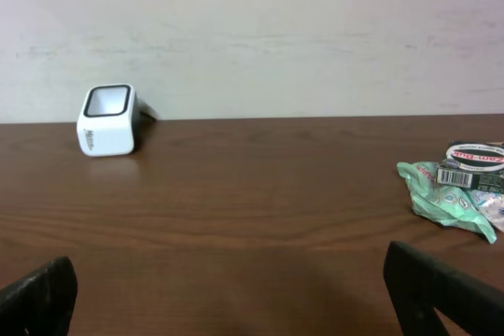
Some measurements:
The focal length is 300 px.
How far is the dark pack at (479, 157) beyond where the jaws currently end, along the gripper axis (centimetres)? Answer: 23.8 cm more.
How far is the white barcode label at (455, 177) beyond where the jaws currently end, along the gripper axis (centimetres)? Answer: 22.7 cm more.
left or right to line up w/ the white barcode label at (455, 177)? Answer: I'd say right.
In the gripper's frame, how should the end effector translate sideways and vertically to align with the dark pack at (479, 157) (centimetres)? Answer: Shift 28.4 cm right and 5.7 cm down.
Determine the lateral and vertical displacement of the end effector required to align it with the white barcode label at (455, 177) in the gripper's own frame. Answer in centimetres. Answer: Go 25.6 cm right and 7.8 cm down.
